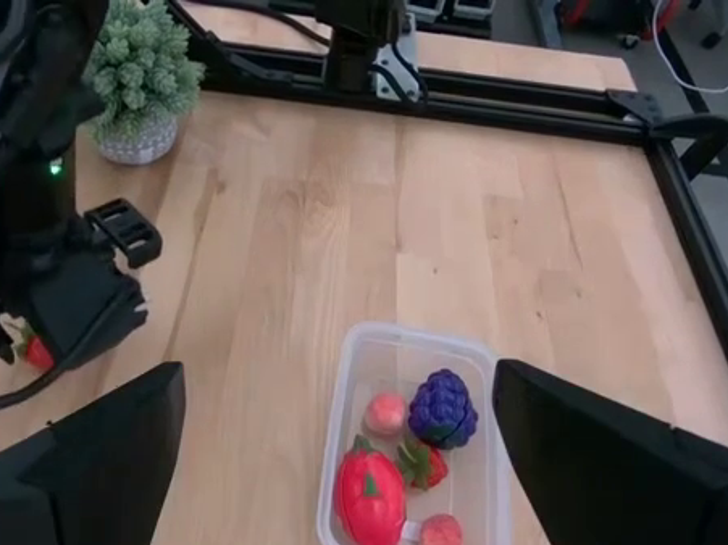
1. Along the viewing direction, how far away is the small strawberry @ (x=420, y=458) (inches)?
14.4 in
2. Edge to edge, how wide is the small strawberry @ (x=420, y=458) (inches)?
1.4 in
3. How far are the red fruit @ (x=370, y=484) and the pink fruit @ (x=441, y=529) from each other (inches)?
2.5 in
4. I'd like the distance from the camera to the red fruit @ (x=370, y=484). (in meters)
0.338 m
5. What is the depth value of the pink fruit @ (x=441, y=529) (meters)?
0.353 m
